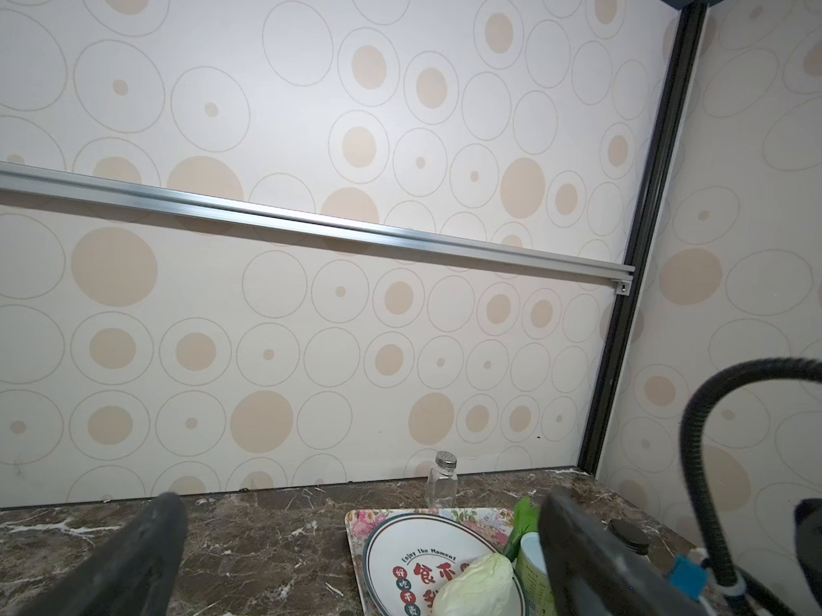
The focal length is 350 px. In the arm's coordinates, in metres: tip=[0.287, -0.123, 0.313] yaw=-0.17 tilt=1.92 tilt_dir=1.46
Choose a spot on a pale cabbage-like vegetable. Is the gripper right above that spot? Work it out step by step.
Pale cabbage-like vegetable: at (469, 602)
Where the gripper would land: below the image
Error right in the image ≈ 0.152 m
Error up in the image ≈ 0.249 m
Image right, in the arm's axes = (cos(yaw), sin(yaw)) = (cos(-0.17), sin(-0.17)) = (0.986, -0.169)
Image up, in the arm's axes = (-sin(yaw), cos(yaw)) = (0.169, 0.986)
Move = error right × image right + error up × image up = 0.152 × (0.986, -0.169) + 0.249 × (0.169, 0.986) = (0.192, 0.220) m
New position = tip + move = (0.287, -0.123) + (0.192, 0.220) = (0.479, 0.097) m
Distance to move = √(0.192² + 0.220²) = 0.292 m
Lined up (within 0.02 m)? 0.292 ≥ 0.02, so no
